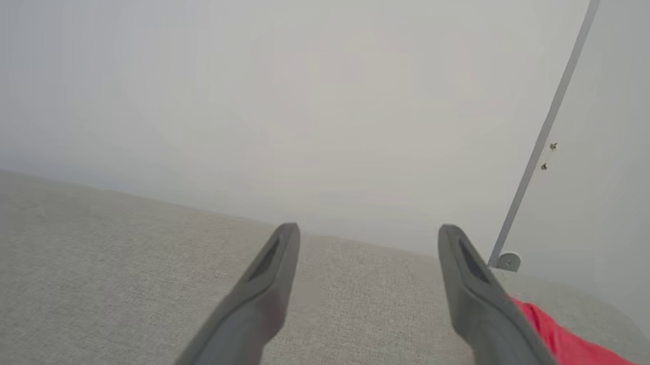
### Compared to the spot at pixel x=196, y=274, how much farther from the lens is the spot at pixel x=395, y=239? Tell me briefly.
It's 0.265 metres farther away.

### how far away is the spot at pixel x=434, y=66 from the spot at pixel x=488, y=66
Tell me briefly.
0.074 metres or so.

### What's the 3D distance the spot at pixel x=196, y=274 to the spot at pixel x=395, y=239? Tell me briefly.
It comes to 0.357 metres.

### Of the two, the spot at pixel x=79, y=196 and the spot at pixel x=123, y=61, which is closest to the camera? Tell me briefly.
The spot at pixel x=79, y=196 is closer to the camera.

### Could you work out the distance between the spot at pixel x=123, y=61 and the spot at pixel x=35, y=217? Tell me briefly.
0.280 metres or so.

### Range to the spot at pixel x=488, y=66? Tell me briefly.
Its depth is about 0.465 metres.

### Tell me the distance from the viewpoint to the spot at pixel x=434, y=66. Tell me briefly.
Its depth is about 0.480 metres.

